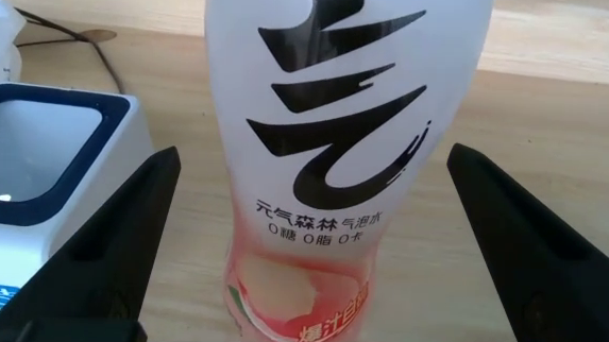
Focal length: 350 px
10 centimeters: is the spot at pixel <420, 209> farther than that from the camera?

Yep.

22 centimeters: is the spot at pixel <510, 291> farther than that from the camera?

Nope.

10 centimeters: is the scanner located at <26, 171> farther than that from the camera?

Yep.

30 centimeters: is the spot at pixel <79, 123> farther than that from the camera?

Nope.

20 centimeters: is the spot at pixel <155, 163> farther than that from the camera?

Nope.

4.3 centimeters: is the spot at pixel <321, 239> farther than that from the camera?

Yep.

